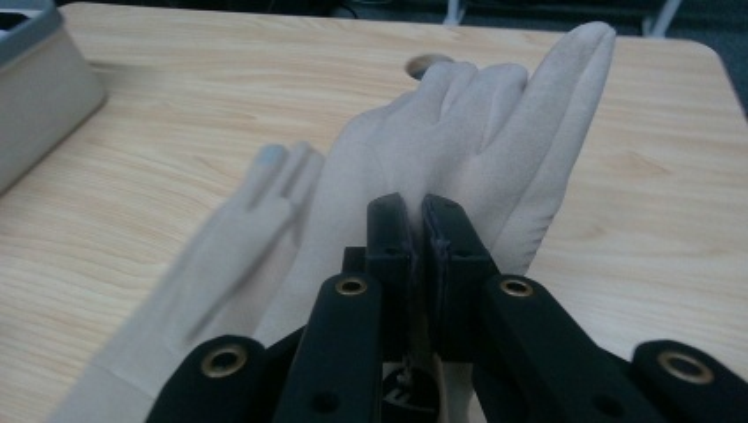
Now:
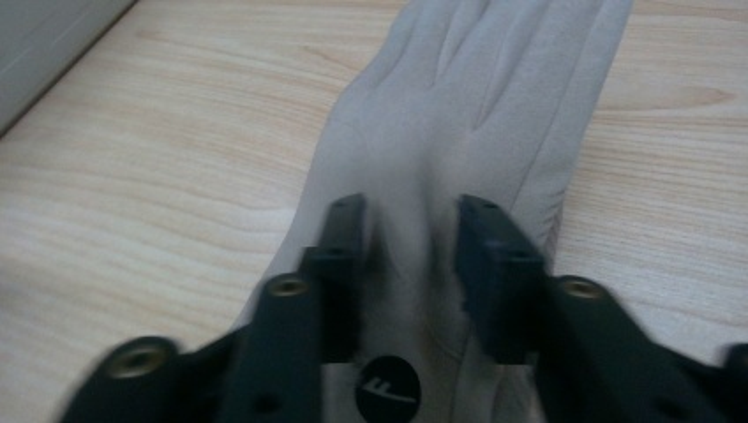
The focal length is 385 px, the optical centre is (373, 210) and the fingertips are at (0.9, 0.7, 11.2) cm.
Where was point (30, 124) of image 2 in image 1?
[3, 204]
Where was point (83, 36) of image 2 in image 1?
[48, 142]
